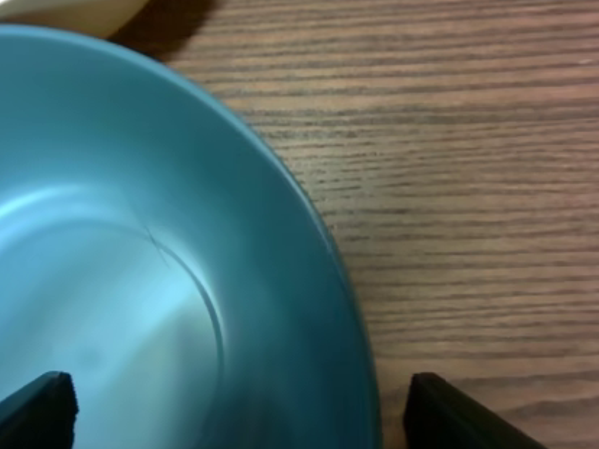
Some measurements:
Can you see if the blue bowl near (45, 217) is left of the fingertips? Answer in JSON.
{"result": true}

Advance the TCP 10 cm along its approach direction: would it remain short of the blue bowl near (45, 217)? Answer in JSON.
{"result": false}

